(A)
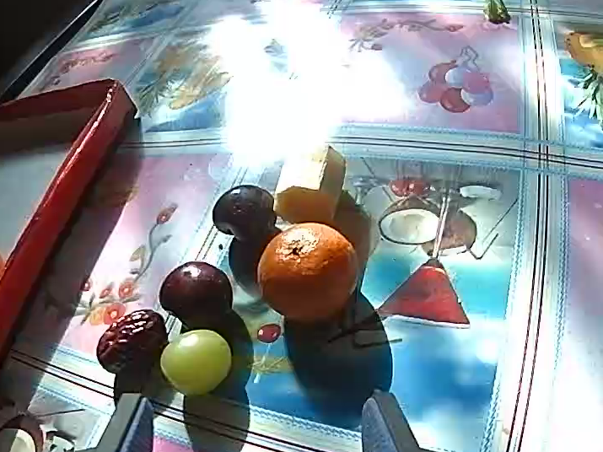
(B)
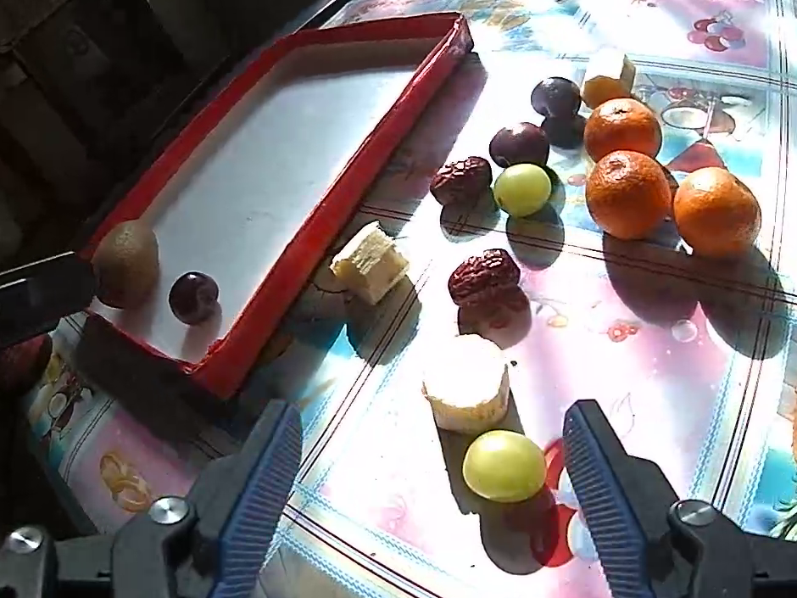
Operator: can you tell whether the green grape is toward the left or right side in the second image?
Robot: Right
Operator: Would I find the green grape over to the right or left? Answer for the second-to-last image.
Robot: Left
